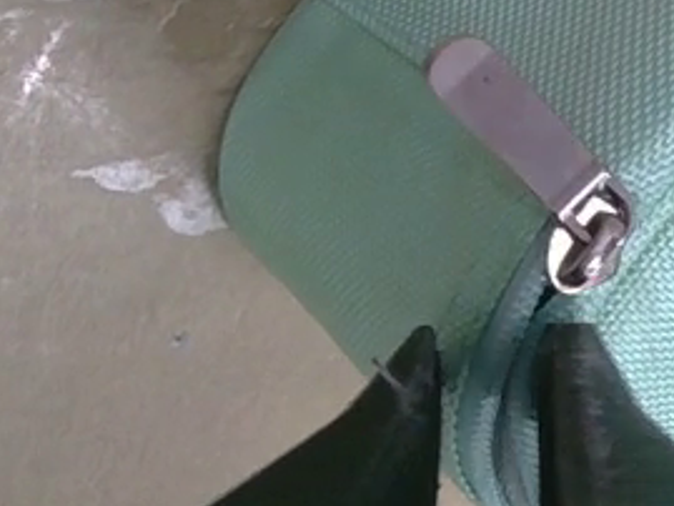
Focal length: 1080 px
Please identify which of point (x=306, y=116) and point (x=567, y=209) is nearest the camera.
point (x=567, y=209)
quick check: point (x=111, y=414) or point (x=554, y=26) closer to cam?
point (x=554, y=26)
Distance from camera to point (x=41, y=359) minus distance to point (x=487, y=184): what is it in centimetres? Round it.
about 6 cm
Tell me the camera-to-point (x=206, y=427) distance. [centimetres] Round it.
about 25 cm
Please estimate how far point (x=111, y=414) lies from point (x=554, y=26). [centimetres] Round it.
about 13 cm
